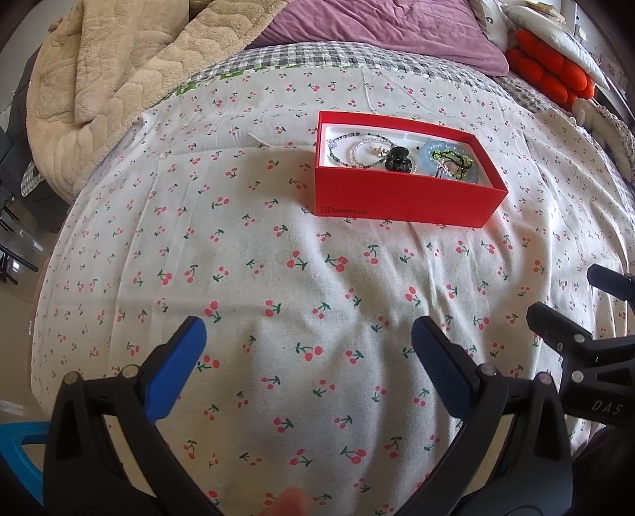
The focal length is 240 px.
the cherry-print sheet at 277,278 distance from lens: 0.184 m
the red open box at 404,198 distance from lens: 0.187 m
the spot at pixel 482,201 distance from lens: 0.175 m
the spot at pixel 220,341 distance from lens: 0.164 m
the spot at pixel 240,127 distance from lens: 0.269 m
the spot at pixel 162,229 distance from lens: 0.221 m
